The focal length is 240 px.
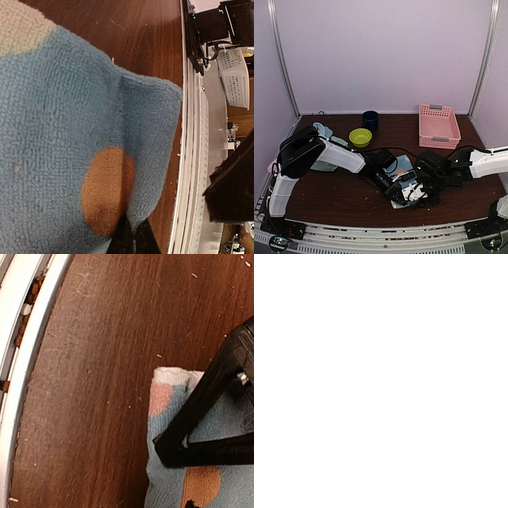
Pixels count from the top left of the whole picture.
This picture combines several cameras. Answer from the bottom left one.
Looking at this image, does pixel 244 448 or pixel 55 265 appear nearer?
pixel 244 448

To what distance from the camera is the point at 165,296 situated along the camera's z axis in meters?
0.15

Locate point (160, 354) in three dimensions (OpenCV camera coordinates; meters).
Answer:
(0.021, -0.017, 0.145)

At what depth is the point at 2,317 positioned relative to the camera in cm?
13.8

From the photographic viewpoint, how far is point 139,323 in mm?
145

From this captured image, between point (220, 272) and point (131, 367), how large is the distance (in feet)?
0.32

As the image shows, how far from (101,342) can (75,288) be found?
0.04m

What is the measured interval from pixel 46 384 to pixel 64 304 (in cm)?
5.2

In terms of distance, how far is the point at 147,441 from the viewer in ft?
0.47

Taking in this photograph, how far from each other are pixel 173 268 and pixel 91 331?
0.07 meters

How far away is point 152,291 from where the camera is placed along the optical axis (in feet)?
0.48

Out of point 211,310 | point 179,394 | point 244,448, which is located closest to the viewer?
point 244,448

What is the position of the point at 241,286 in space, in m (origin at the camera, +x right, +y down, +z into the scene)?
(0.085, -0.072, 0.152)

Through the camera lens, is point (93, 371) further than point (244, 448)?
Yes

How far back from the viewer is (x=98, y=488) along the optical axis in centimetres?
13.8

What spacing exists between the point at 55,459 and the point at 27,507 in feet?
0.14

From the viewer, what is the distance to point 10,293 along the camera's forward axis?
139 millimetres

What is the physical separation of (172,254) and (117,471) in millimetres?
152

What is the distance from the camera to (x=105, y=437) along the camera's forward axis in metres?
0.14

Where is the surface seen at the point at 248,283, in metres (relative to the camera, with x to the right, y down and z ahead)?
(0.092, -0.077, 0.153)

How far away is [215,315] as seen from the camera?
0.15 meters

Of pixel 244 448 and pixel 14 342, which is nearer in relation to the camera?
pixel 244 448

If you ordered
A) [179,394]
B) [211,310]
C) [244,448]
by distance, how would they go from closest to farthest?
[244,448] → [179,394] → [211,310]
